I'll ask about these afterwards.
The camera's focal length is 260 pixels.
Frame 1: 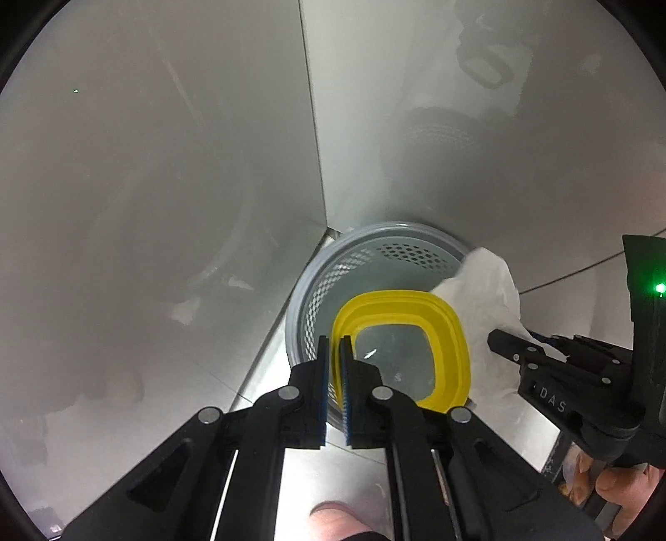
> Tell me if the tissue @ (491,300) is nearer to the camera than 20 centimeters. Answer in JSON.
{"result": true}
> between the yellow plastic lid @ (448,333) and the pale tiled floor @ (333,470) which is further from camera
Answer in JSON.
{"result": "pale tiled floor"}
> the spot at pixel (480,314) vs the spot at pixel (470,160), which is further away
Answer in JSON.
{"result": "spot at pixel (470,160)"}
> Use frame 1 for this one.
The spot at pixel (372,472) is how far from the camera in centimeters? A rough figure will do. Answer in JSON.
{"result_cm": 43}
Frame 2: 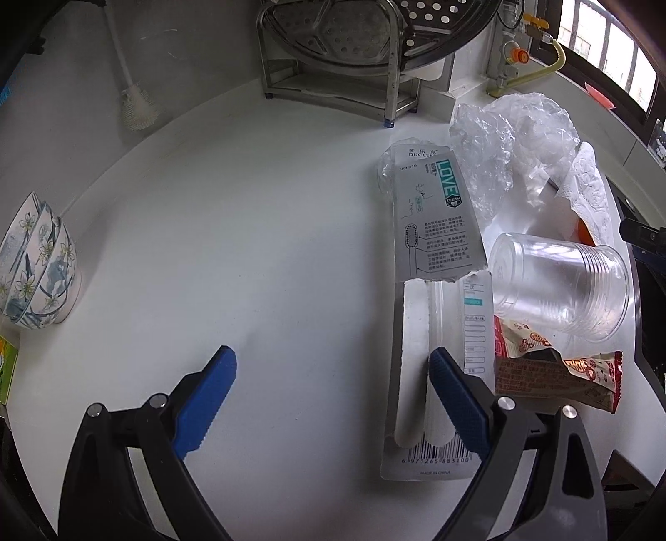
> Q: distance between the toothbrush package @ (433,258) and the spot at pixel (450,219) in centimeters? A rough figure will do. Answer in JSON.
{"result_cm": 3}
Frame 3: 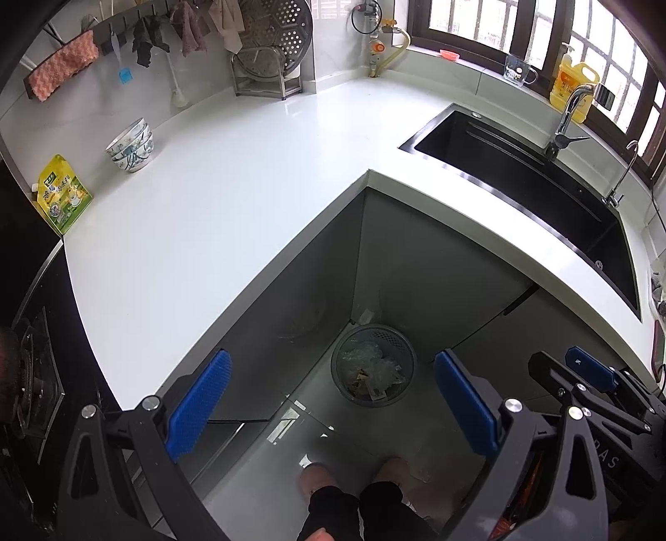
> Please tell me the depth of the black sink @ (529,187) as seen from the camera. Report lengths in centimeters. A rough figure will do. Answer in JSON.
{"result_cm": 57}
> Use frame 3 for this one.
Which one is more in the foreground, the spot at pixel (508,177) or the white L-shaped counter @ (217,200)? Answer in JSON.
{"result": "white L-shaped counter @ (217,200)"}
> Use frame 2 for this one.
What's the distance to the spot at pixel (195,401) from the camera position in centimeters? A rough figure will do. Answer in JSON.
{"result_cm": 7}
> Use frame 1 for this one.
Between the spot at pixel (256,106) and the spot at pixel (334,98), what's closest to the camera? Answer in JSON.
{"result": "spot at pixel (256,106)"}
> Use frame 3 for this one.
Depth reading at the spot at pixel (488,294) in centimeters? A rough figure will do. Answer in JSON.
{"result_cm": 43}
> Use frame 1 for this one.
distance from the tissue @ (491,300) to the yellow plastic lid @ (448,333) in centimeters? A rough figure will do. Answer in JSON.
{"result_cm": 6}
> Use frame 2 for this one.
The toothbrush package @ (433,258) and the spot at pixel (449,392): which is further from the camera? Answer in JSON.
{"result": "toothbrush package @ (433,258)"}
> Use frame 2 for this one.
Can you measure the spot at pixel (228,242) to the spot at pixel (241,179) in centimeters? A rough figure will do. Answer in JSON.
{"result_cm": 7}
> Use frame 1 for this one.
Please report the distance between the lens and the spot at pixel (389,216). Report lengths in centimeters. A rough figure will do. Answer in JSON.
{"result_cm": 35}
